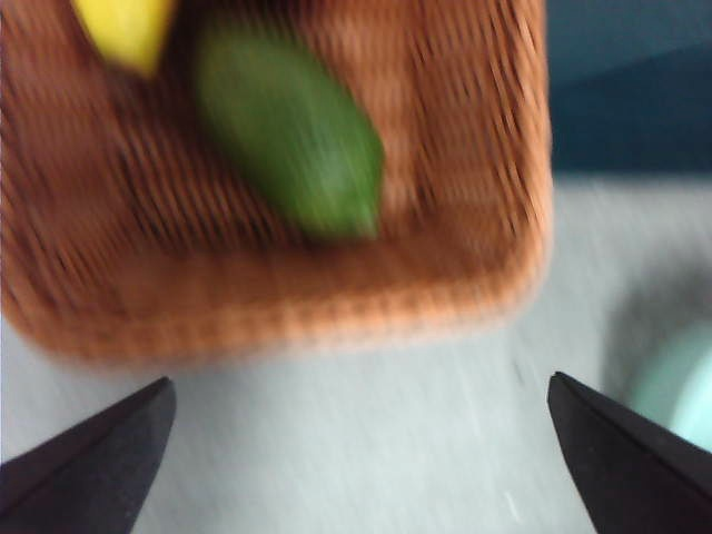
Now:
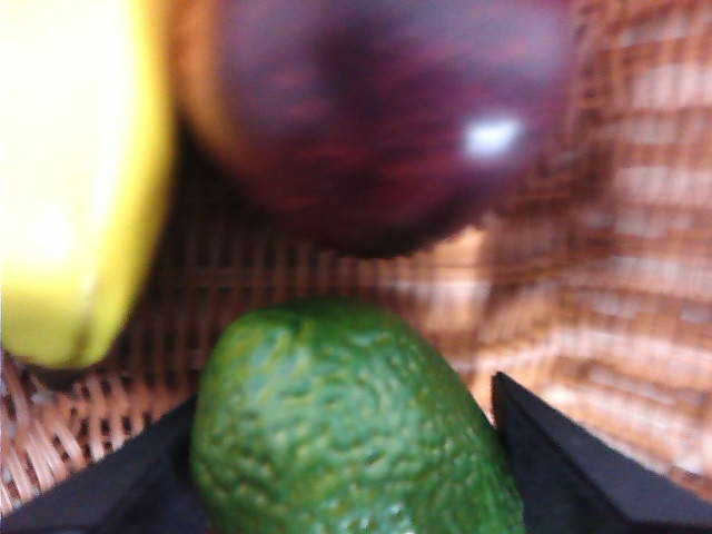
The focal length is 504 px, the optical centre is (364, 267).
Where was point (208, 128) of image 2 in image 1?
out of view
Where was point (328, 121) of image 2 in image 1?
out of view
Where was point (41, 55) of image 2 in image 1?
out of view
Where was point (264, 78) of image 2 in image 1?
out of view
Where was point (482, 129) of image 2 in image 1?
out of view
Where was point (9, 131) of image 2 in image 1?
out of view
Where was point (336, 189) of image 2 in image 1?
out of view
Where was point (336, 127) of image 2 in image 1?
out of view
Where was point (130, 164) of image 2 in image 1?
out of view
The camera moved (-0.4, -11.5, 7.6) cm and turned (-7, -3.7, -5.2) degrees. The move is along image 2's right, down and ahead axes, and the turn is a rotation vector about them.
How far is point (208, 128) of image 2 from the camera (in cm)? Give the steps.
Same point in image 1: out of view, so can't triangulate
Estimated depth ~ 8.5 cm
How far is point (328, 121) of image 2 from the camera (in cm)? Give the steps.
Same point in image 1: out of view, so can't triangulate
Estimated depth ~ 7.1 cm
